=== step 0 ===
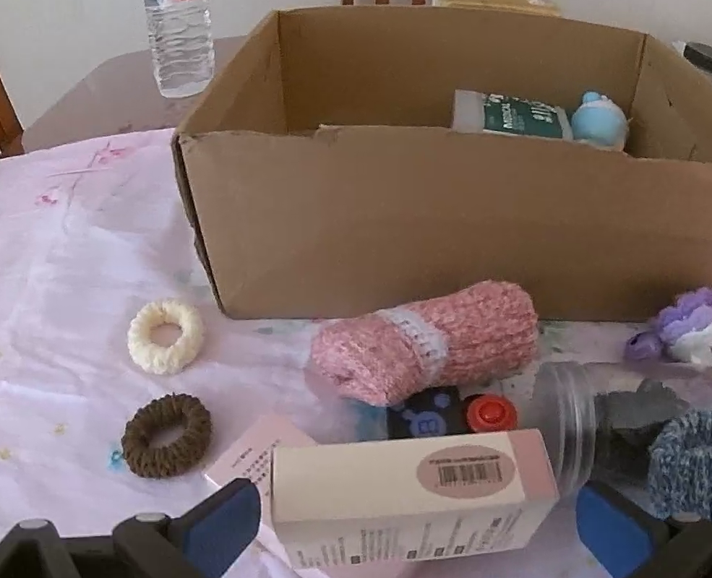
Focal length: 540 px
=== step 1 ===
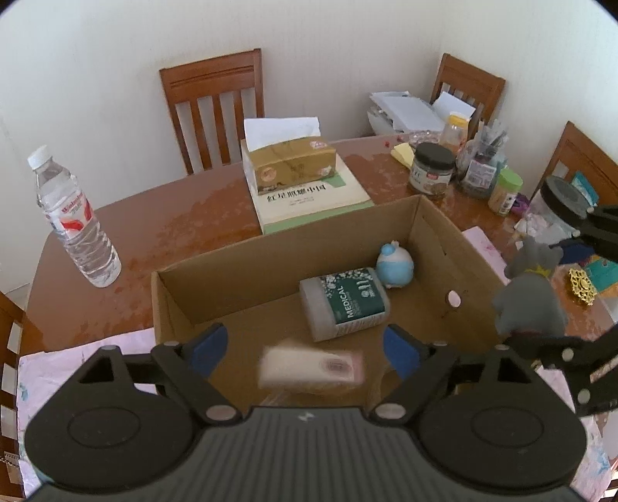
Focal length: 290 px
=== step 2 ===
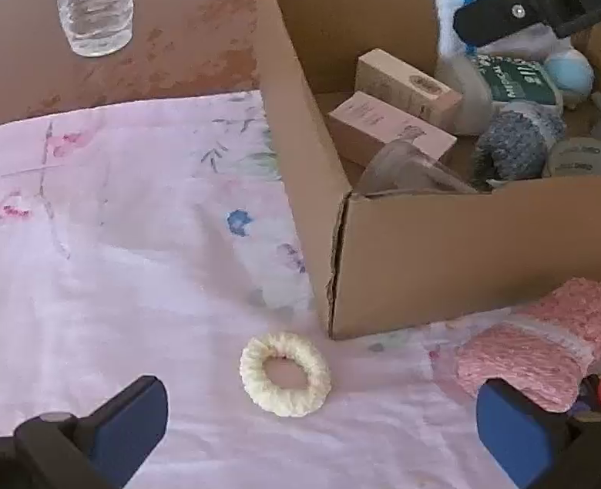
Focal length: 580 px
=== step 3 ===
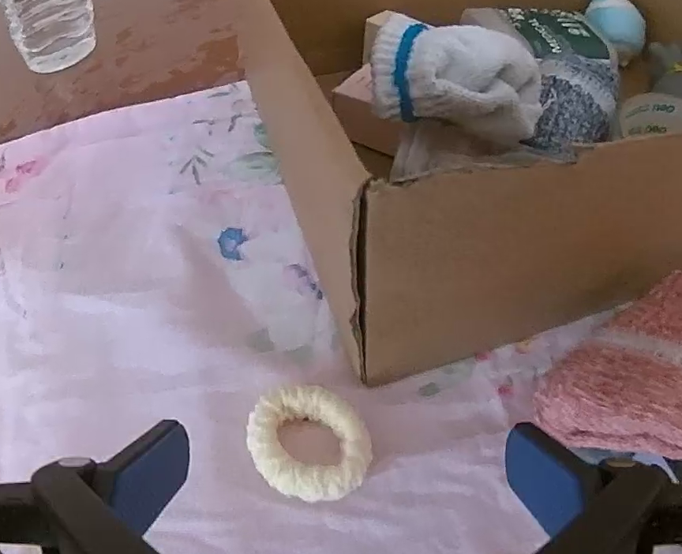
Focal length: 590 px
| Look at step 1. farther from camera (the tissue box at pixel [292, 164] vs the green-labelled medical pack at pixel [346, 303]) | the tissue box |
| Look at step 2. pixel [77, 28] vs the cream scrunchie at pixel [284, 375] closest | the cream scrunchie at pixel [284, 375] |
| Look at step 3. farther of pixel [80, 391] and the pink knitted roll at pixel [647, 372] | pixel [80, 391] |
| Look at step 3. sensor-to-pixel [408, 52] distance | 224 mm |
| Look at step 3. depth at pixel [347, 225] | 165 mm |
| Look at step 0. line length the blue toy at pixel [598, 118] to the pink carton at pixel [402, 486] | 339 mm |
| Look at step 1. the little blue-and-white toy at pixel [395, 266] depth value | 316 mm |
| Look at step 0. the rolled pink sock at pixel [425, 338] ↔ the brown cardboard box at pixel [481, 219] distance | 62 mm |
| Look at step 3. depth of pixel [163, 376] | 230 mm |
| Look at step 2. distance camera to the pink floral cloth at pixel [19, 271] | 316 mm |
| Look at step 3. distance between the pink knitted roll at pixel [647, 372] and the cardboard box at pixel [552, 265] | 49 mm |
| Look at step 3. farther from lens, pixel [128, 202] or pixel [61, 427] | pixel [128, 202] |
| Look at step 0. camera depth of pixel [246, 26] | 1293 mm |
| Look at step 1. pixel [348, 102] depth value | 1176 mm |
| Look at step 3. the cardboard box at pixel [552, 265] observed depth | 192 mm |
